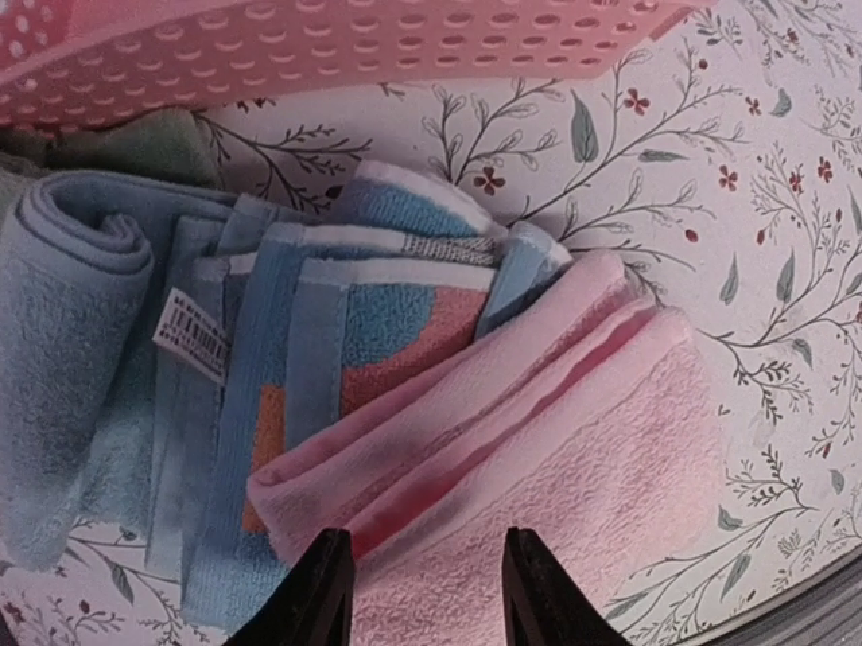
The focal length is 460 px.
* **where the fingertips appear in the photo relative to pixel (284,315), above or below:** below
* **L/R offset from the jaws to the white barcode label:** 7.5 cm left
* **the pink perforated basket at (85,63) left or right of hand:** left
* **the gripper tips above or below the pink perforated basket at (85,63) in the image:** below
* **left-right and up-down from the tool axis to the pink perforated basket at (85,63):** 10.9 cm left; 11.5 cm up
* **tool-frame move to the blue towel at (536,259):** 3.4 cm right; 4.3 cm up; 7.2 cm forward
